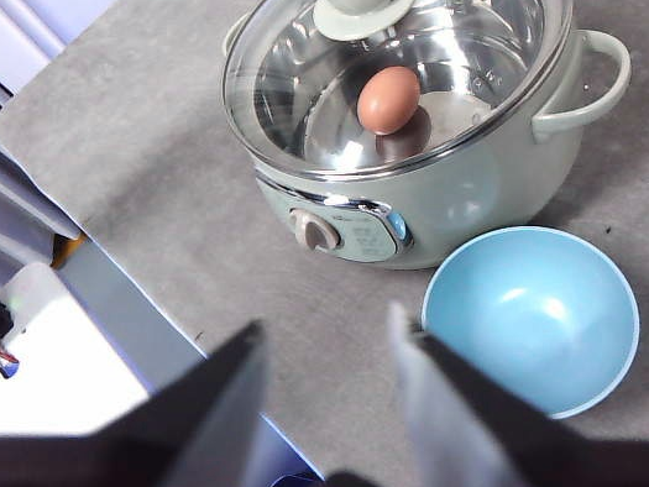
depth reading for point (166, 84):
675mm.
depth reading for point (132, 80):
704mm.
depth reading for point (9, 325):
569mm.
depth reading for point (106, 359):
510mm.
depth reading for point (619, 184):
401mm.
